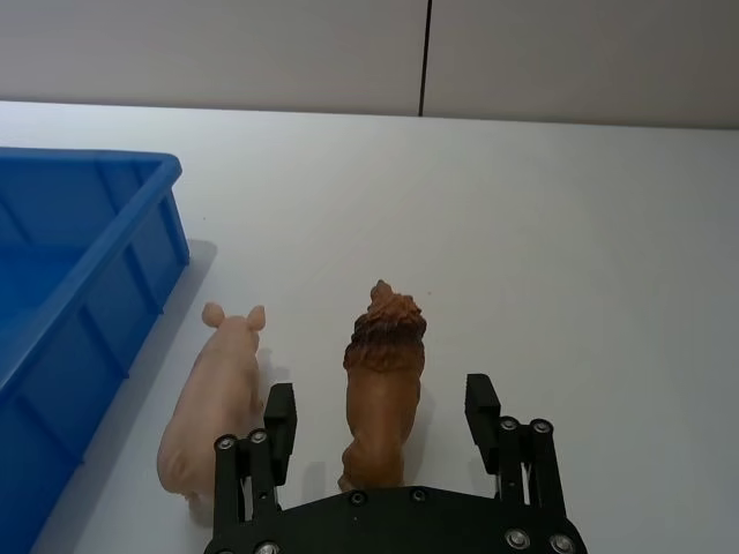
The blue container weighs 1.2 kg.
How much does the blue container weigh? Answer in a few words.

It weighs 1.2 kg.

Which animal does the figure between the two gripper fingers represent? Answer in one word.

Lion

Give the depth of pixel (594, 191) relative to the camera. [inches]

15.5

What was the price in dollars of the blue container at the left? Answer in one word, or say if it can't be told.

Unknown

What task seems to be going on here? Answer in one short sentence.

A gripper seems to be about to pick up a toy animal, perhaps to put it in the bin.

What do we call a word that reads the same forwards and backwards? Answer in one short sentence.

Such a word is called a palindrome.

